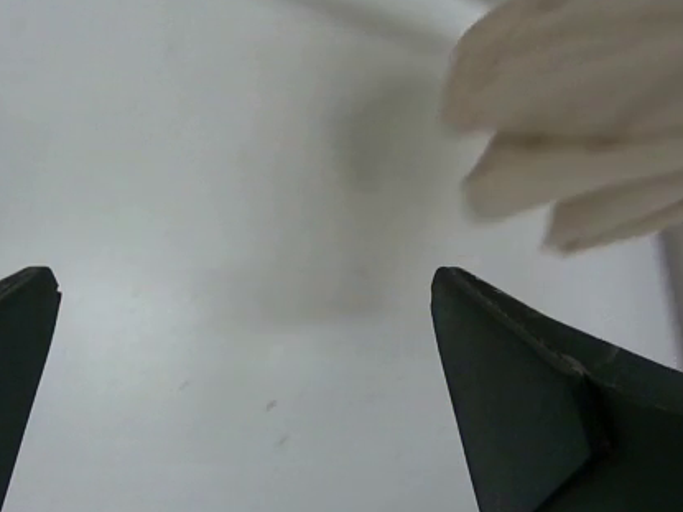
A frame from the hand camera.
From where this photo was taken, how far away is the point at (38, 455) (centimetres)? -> 37.3cm
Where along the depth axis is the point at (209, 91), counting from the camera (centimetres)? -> 49.8cm
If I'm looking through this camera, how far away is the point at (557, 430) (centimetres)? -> 9.3cm
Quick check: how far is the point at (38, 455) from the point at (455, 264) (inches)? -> 15.2in
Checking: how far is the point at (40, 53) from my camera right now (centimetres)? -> 42.5cm
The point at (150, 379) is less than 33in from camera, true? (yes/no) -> Yes
